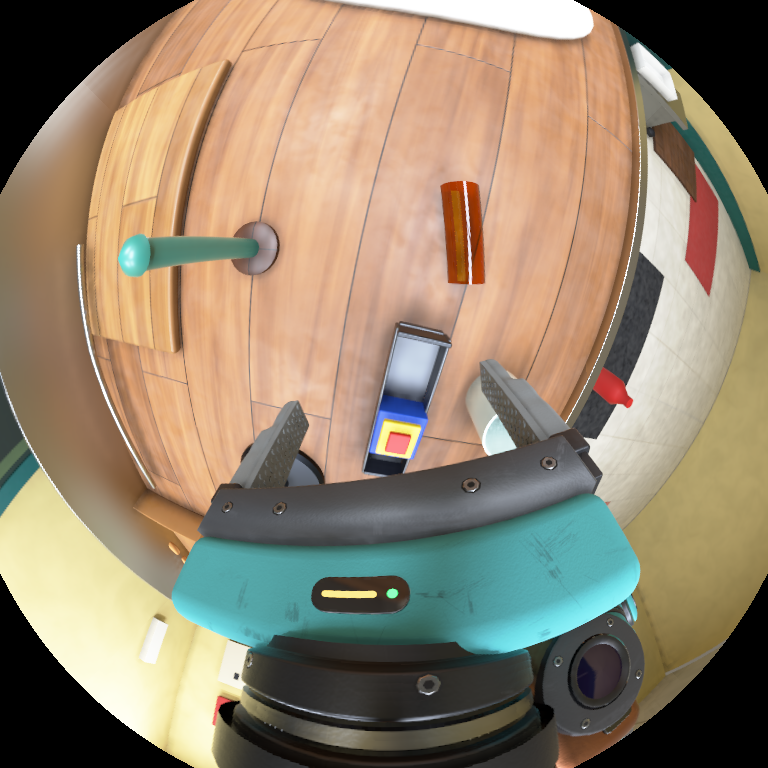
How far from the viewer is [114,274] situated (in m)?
0.231

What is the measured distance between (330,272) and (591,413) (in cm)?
197.8

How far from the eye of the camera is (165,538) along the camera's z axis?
0.579m

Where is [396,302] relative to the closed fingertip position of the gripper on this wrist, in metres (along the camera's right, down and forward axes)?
(0.012, -0.102, 0.138)

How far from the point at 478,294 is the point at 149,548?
1136 mm

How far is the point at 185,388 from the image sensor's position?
13.81 inches

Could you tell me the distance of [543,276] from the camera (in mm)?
265

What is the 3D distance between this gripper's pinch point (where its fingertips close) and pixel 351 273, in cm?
18.6

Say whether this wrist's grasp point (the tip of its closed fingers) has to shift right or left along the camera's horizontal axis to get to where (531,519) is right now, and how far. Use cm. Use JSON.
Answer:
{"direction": "right", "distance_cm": 2.7}

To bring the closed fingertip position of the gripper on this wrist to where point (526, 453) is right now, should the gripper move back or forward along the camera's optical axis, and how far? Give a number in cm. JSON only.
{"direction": "back", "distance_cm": 9.5}

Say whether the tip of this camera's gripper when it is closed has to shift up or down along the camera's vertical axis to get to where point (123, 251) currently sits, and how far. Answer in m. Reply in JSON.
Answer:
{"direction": "up", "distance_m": 0.087}

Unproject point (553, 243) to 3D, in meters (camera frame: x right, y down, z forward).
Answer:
(0.215, -0.178, 0.244)

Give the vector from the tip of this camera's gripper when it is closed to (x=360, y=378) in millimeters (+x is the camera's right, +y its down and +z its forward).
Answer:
(-34, -14, 184)

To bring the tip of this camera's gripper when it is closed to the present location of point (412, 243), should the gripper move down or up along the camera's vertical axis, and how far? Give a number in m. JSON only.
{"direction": "up", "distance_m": 0.164}

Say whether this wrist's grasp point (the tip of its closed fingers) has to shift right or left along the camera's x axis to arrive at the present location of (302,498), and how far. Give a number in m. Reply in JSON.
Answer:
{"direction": "left", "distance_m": 0.025}

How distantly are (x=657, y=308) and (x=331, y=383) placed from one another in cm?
224.3

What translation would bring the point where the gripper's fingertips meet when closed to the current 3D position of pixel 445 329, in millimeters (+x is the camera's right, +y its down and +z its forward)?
(72, -73, 151)

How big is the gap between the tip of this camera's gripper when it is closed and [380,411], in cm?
14.7

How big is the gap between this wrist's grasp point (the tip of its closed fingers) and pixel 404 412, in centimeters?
15.6

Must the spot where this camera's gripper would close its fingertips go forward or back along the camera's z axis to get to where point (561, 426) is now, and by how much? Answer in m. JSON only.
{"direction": "back", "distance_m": 0.076}
